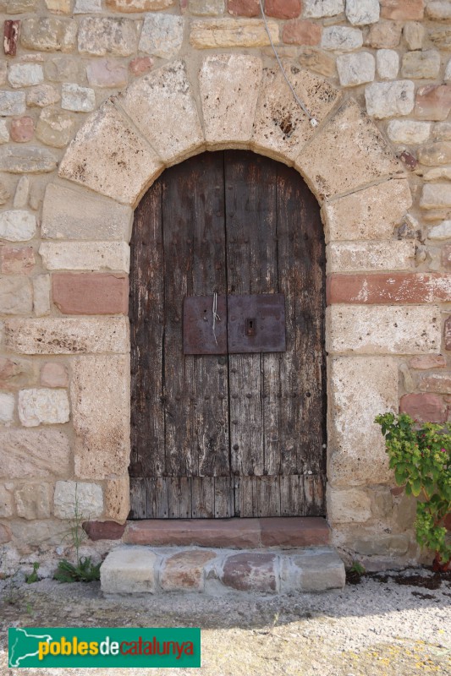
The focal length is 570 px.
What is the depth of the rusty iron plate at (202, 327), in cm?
307.0
